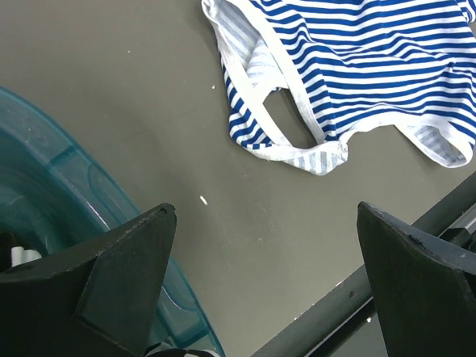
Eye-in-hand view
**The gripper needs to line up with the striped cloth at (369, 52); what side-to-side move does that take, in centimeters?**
9.3 centimeters to the right

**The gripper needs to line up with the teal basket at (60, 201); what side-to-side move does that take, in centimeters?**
9.3 centimeters to the left

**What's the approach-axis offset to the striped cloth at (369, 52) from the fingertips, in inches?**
7.1 inches

